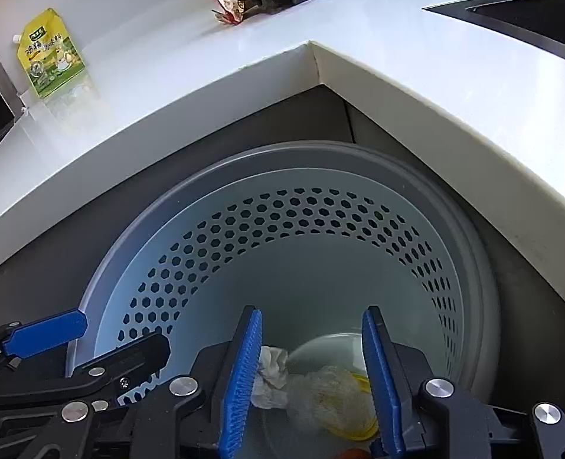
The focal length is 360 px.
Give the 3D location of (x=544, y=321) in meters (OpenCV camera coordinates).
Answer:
(0.110, 0.039, 0.121)

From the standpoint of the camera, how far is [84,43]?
632mm

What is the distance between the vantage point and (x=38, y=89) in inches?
24.45

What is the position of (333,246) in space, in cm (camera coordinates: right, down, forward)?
(4.4, 1.5, 31.5)

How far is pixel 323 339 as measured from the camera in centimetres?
40.4

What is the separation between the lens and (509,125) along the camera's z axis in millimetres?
111

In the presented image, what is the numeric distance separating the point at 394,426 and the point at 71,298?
1.082ft

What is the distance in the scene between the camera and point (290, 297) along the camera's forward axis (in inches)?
14.73

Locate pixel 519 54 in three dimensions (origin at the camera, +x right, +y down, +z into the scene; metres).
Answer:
(0.123, -0.094, 0.145)

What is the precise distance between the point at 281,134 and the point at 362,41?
0.105 metres

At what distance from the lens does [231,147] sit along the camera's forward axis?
0.918 feet

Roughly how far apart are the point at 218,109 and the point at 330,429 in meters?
0.312

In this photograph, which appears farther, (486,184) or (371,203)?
(371,203)

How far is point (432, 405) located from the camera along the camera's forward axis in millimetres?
68

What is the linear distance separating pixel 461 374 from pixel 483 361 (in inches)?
0.43

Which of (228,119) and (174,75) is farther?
(174,75)

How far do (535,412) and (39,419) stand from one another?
0.135 metres

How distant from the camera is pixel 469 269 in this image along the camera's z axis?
6.00 inches

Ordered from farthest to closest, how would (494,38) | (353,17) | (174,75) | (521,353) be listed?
(174,75) > (353,17) > (494,38) > (521,353)

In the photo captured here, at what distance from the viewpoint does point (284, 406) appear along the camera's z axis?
355 millimetres

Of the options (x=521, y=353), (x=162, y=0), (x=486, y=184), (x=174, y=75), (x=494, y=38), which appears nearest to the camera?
(x=486, y=184)

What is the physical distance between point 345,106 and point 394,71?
0.133 meters
